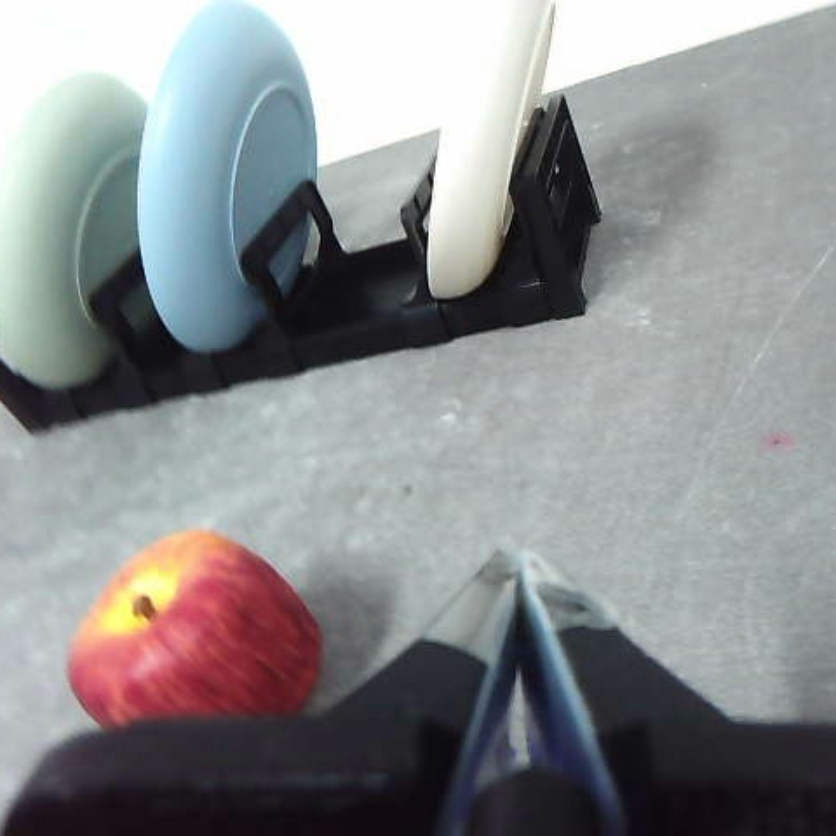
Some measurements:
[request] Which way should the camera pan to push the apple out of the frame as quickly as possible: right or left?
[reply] Right.
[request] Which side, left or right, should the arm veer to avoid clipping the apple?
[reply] Right.
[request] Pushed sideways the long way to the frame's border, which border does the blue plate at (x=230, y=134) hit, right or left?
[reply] Right.
